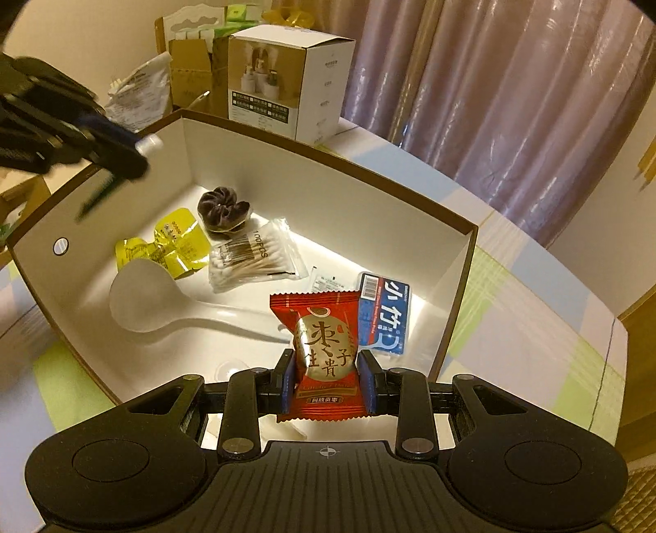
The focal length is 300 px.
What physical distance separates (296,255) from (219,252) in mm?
83

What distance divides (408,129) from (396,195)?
1.246 metres

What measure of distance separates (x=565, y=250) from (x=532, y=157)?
0.416 meters

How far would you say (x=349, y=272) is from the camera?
0.325 meters

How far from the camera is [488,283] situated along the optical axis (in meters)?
0.349

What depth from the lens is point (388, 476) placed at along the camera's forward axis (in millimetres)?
48

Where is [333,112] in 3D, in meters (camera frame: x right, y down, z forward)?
(0.011, -0.273, 0.436)

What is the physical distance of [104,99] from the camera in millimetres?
1042

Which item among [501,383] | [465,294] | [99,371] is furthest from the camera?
[465,294]

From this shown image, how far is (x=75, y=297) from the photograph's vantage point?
25.3 centimetres

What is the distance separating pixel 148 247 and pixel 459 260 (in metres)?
0.309

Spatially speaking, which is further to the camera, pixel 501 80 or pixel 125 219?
pixel 501 80

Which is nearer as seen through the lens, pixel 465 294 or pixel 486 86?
pixel 465 294

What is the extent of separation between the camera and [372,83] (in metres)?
1.199

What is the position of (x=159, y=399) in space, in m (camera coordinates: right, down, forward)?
(-0.049, 0.034, 0.076)

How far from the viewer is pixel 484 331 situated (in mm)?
309

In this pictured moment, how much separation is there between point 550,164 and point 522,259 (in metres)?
0.936

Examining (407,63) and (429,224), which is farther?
(407,63)

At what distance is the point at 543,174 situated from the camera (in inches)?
38.65

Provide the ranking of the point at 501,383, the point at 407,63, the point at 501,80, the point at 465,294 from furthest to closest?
the point at 407,63 > the point at 501,80 > the point at 465,294 > the point at 501,383

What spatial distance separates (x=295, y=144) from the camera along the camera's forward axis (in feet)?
0.846

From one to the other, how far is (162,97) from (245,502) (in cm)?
119.4

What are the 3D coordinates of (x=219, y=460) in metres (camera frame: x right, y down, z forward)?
(-0.022, 0.037, 0.053)
